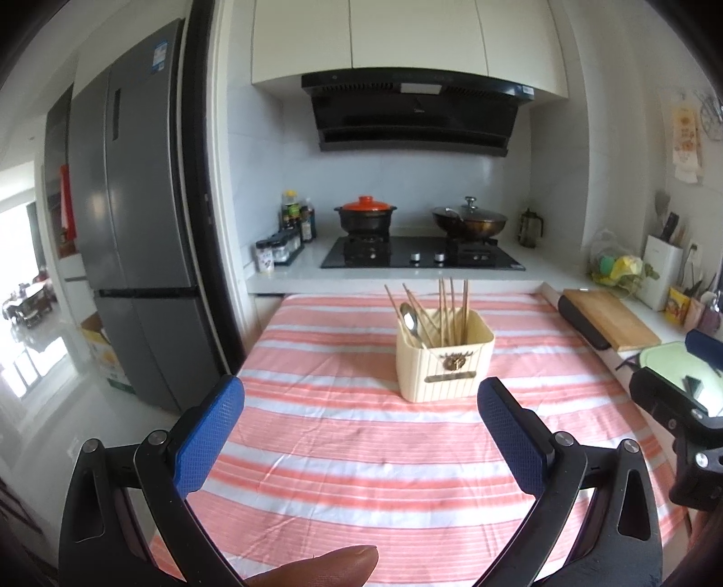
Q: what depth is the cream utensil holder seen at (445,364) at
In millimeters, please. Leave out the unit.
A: 431
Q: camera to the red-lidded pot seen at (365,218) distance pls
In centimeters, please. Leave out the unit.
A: 100.9
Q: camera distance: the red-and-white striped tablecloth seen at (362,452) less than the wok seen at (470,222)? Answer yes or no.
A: Yes.
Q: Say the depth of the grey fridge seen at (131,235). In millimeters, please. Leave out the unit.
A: 784
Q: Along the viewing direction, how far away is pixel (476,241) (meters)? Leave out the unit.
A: 0.994
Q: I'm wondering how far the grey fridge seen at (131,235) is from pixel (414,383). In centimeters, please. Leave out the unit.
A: 108.9
